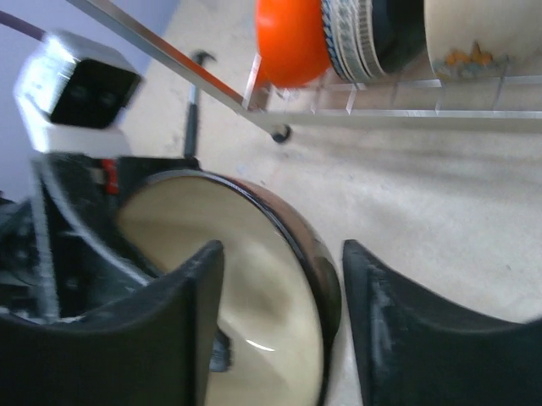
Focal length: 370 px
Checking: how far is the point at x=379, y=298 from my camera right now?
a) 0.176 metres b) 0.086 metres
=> b
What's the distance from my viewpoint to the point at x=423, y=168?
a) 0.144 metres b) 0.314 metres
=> b
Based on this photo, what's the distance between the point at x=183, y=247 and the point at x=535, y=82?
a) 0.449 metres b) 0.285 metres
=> b
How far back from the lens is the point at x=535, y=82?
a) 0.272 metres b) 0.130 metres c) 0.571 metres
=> a
